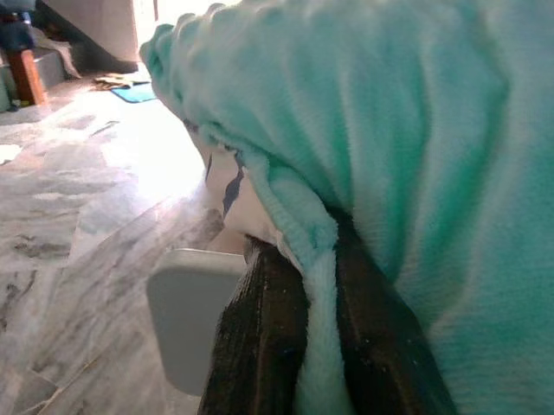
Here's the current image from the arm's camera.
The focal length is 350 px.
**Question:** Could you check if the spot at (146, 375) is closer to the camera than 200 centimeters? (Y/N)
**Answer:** Y

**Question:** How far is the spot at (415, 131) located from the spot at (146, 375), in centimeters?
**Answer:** 98.4 centimeters

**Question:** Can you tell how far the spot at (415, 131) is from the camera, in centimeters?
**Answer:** 8.1 centimeters

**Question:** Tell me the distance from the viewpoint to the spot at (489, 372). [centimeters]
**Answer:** 6.5 centimeters

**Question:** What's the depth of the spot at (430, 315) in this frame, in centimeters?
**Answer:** 7.3 centimeters

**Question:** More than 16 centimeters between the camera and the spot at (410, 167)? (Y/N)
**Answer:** N

